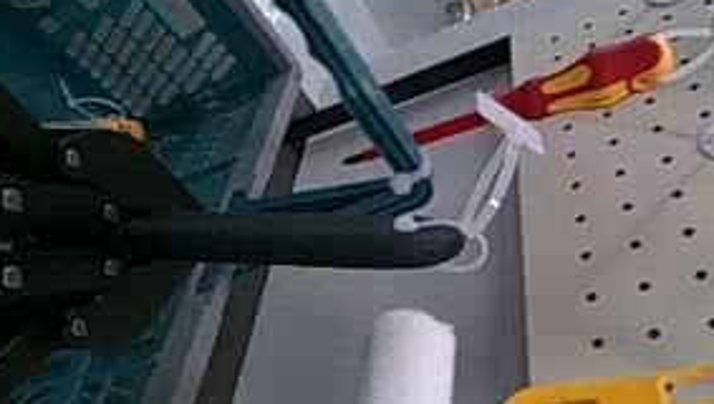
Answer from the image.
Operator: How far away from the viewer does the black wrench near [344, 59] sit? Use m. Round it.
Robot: 0.19 m
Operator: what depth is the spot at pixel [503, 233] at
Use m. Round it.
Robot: 0.40 m
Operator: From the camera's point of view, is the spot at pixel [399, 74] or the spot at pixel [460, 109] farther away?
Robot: The spot at pixel [399, 74]
